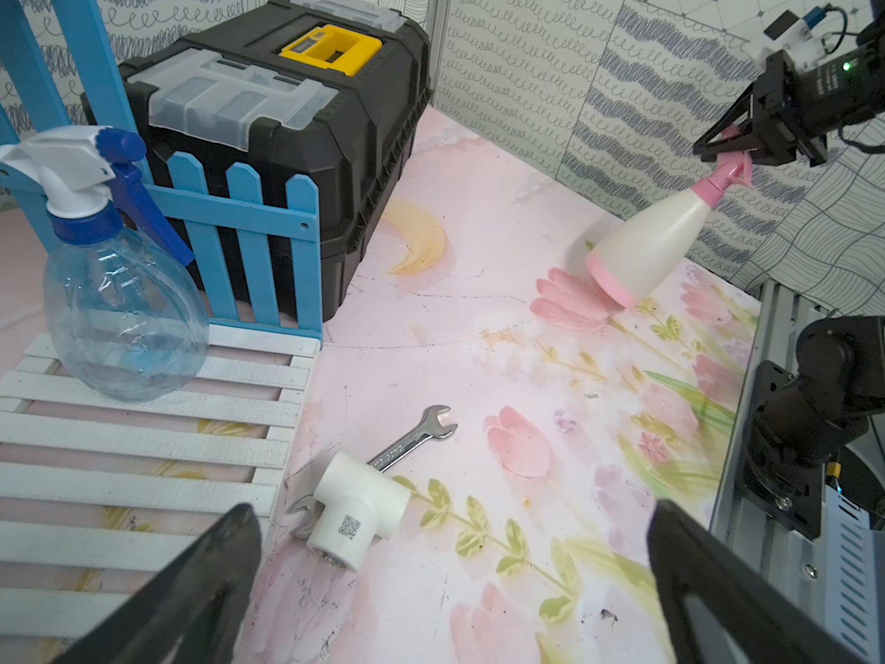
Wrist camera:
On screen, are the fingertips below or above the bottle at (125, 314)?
below
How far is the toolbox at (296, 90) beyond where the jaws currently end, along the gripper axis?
about 301 millimetres
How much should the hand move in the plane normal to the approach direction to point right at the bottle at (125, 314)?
left: 209 millimetres / down: 37 millimetres
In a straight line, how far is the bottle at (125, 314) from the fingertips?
about 267 millimetres
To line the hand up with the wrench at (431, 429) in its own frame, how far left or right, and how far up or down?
left: 19 millimetres / down: 169 millimetres
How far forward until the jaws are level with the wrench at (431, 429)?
about 204 millimetres
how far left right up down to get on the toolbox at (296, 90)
left: 128 millimetres / up: 80 millimetres
